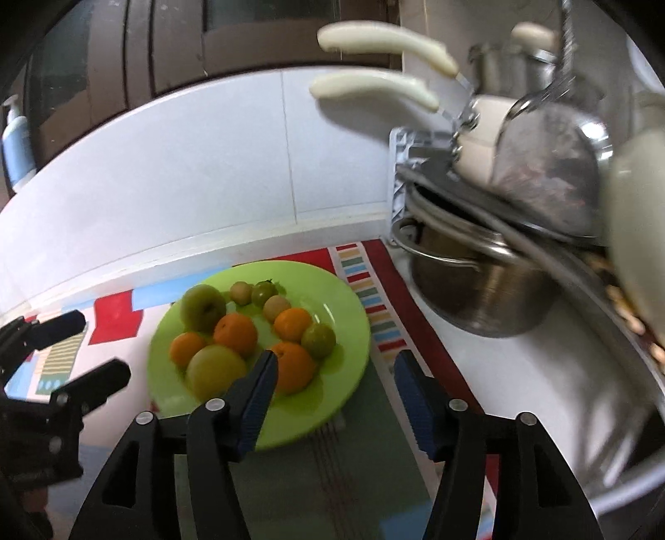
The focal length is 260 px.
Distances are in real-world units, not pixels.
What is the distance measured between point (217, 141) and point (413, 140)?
22.4cm

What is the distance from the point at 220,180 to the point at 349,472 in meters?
0.32

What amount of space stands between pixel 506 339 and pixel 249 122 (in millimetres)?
365

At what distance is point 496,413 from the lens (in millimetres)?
164

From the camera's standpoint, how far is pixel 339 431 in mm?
170

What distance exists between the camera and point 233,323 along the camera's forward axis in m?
0.20

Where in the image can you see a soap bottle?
(16, 141)

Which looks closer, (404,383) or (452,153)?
(404,383)

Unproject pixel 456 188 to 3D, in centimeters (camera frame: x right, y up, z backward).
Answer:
(10.5, 8.5, -19.5)

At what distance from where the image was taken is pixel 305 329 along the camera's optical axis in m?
0.21

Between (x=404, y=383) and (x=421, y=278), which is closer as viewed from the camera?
(x=404, y=383)

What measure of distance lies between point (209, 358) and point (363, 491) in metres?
0.14

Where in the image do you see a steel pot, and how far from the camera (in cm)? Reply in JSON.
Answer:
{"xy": [477, 290], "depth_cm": 20.3}

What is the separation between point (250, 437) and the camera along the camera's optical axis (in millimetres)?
72

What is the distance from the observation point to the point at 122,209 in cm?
23.2

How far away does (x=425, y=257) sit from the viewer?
180mm

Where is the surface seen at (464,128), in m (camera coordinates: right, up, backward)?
(0.118, 0.145, -0.182)

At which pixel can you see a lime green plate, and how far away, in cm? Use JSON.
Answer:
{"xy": [349, 332], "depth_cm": 22.4}

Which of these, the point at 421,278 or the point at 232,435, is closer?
the point at 232,435

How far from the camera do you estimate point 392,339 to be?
23.6 centimetres
